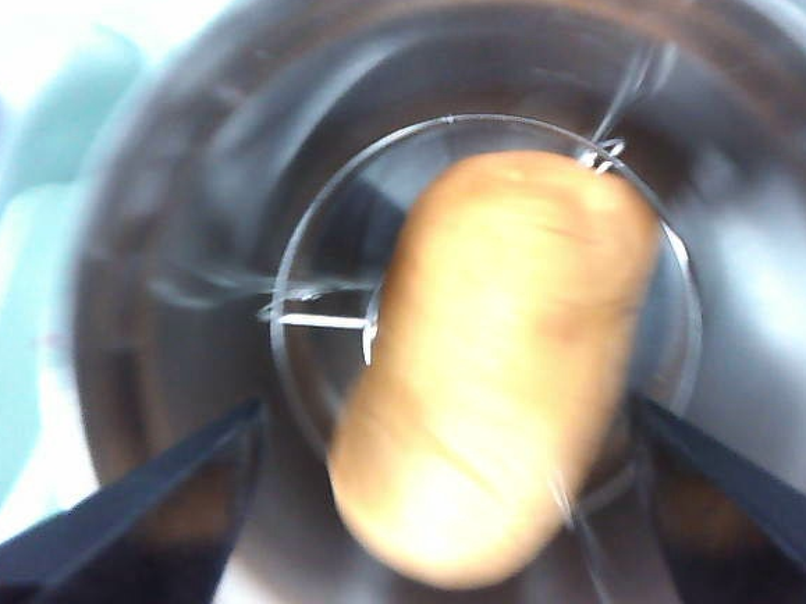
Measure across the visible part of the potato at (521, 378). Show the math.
Real size ≈ 5.3 cm
Edges: (375, 328), (616, 411)
Apparent size = √((616 − 375)² + (411 − 328)²) = 255 px
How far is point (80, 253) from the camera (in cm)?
11.2
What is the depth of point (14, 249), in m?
0.15
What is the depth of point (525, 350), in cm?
11.8
